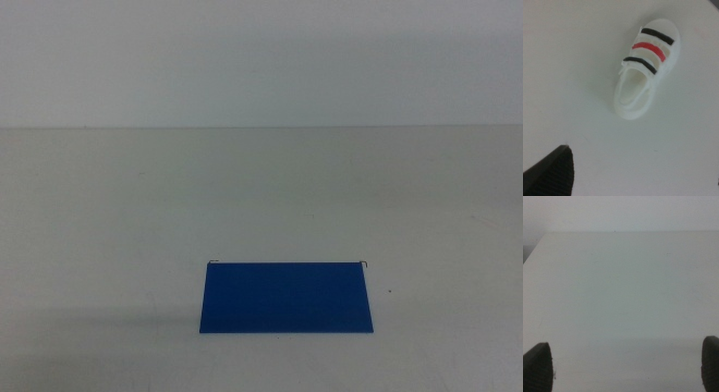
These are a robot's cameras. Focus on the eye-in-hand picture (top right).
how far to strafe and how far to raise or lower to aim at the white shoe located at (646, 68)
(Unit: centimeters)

0.8 right, 1.2 up

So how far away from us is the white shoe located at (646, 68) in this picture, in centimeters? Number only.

26.1

